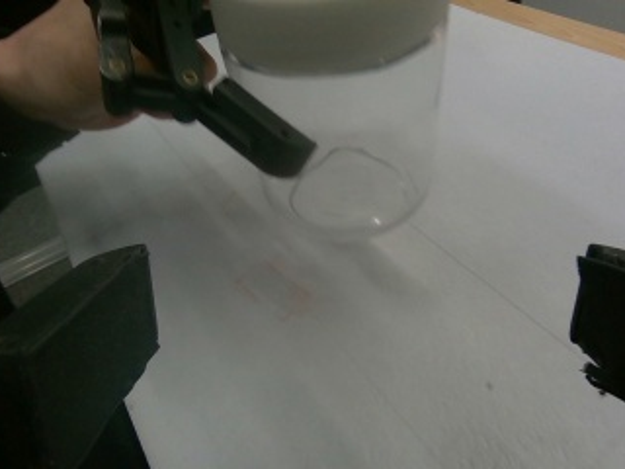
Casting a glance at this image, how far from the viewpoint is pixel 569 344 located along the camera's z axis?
0.718ft

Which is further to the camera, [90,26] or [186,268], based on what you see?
[186,268]

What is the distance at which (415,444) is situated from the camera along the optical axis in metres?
0.197

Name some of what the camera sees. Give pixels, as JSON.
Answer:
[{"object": "clear glass jar", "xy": [354, 145]}]

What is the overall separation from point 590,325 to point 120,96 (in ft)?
0.483

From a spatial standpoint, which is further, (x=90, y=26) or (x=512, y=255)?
(x=512, y=255)

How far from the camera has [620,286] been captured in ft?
0.254

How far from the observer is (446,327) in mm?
235

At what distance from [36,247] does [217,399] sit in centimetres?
121.5

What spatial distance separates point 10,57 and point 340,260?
8.19 inches

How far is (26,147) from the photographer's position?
0.816ft

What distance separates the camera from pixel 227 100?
0.146 m

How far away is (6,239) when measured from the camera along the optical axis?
1224mm

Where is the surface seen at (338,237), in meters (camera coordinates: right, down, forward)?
(0.018, 0.002, 0.288)

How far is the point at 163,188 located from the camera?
34.7cm

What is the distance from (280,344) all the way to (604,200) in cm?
23.7

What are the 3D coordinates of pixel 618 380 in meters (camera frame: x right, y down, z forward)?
(0.059, 0.028, 0.080)
